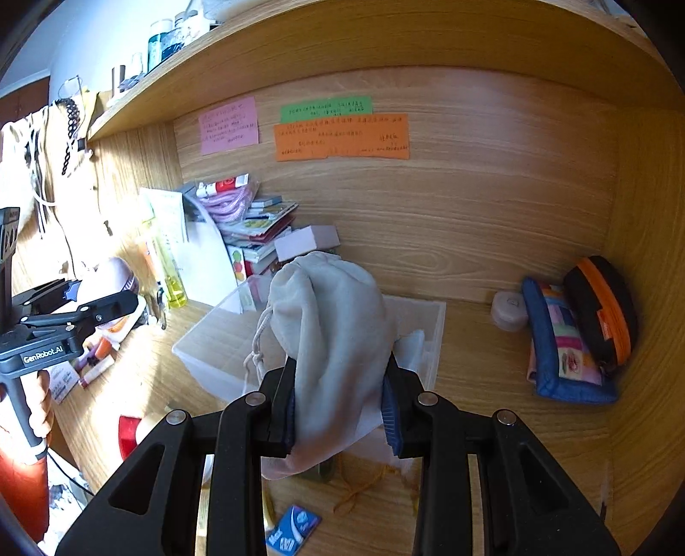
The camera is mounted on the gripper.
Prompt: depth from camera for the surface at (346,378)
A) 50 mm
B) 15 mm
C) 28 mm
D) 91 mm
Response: D

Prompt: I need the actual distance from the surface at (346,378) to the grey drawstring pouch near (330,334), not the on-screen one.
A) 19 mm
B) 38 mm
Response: A

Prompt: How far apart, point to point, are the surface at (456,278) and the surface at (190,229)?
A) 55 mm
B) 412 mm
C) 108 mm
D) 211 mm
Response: B

